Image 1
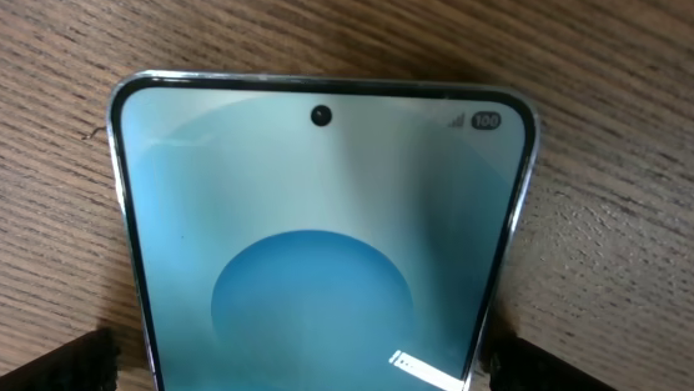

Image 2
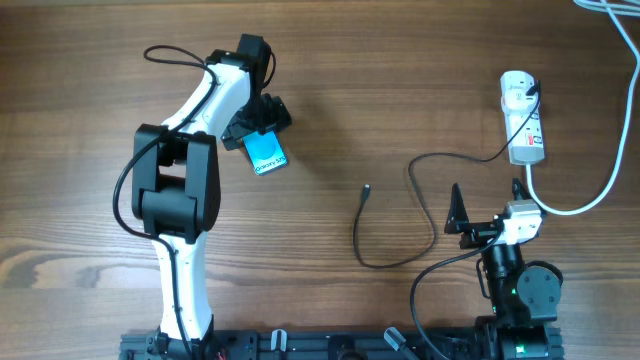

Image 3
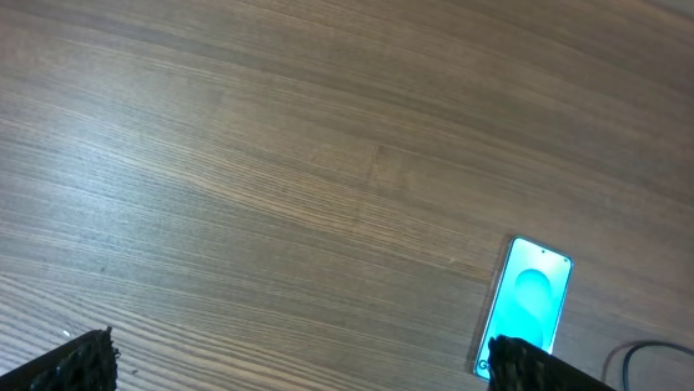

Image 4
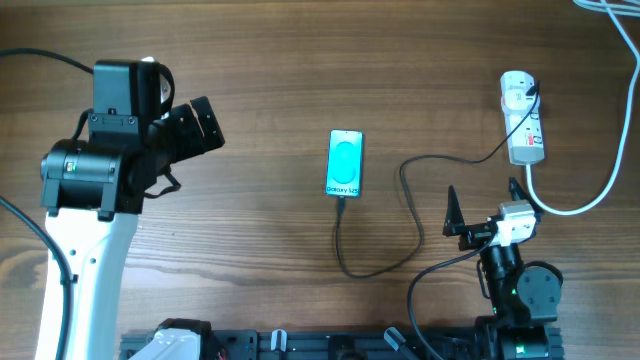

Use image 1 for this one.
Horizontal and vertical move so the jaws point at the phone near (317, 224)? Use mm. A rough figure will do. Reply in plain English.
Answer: Slide 2 mm to the right and 35 mm up.
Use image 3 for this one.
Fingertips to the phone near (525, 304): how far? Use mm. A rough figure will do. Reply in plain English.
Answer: 382 mm in a straight line.
